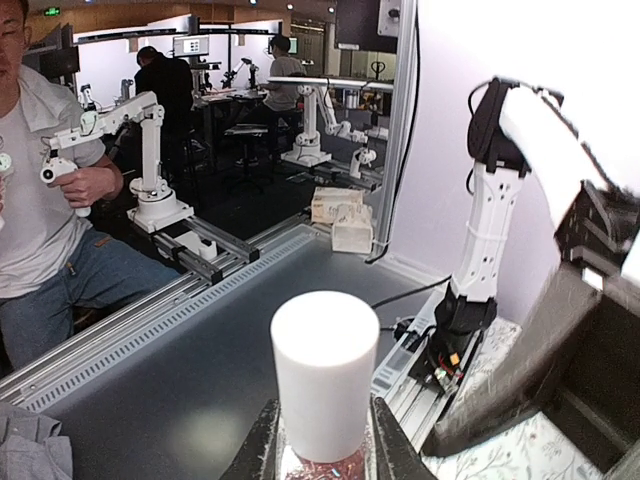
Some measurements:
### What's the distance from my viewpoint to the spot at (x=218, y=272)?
69.1 cm.

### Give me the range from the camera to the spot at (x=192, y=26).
280.7 cm.

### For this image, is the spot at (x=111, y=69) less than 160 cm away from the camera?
Nope.

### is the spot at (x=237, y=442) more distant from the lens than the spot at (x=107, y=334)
Nope.

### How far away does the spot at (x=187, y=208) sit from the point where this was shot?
90.6 cm.

